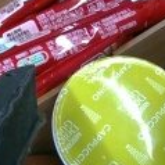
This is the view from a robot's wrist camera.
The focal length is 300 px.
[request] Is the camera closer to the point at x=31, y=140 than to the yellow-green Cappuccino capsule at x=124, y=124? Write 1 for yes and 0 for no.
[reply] 1
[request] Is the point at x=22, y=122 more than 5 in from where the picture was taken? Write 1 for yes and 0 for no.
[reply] 0
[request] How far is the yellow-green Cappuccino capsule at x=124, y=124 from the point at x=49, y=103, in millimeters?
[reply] 32
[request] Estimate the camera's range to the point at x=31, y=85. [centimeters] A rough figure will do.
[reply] 9
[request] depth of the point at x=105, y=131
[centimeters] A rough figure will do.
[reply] 11
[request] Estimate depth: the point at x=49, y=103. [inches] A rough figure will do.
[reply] 5
